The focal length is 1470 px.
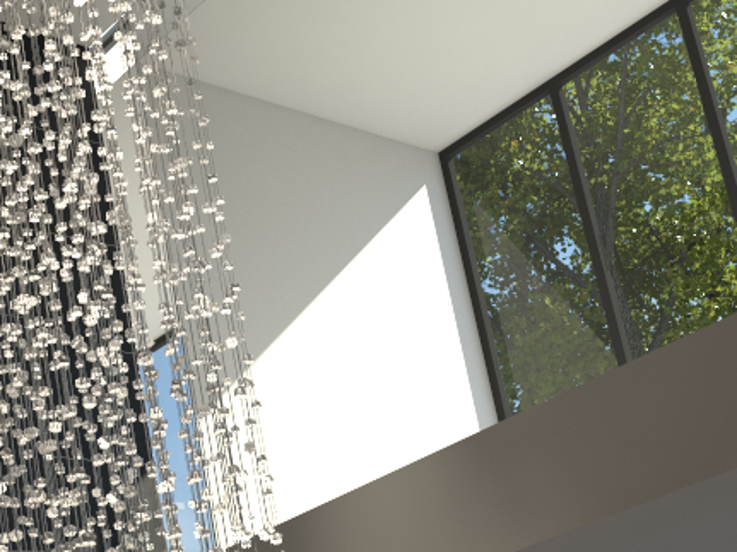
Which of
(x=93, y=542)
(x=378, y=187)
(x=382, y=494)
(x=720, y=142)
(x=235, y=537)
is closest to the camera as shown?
(x=93, y=542)

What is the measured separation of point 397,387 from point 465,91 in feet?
5.90

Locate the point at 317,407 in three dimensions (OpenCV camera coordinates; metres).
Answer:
(-0.27, 0.68, 7.64)

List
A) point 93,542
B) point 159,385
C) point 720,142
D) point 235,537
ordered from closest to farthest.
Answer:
1. point 93,542
2. point 235,537
3. point 159,385
4. point 720,142

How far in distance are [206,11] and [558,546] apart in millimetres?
3386

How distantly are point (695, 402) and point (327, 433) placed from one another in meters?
2.86

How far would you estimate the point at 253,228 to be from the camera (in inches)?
311

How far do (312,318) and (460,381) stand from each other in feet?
3.76

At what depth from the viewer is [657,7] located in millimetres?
8393

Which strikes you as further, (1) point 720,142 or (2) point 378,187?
(2) point 378,187

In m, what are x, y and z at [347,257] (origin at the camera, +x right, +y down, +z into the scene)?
(-0.12, -0.09, 8.34)

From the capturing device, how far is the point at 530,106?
8947 millimetres

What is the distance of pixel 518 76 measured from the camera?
8.74m

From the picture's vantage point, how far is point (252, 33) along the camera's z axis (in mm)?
7784

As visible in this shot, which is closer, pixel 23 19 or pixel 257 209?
pixel 23 19

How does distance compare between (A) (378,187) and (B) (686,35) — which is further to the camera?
(A) (378,187)

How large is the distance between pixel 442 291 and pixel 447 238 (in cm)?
41

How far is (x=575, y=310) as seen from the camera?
27.7ft

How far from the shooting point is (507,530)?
558 centimetres

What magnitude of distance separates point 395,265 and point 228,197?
1.23 meters

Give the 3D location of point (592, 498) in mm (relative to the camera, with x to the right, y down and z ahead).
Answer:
(807, 804, 5333)

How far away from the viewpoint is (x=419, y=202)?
9.03 meters

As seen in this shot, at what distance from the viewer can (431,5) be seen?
7.91m
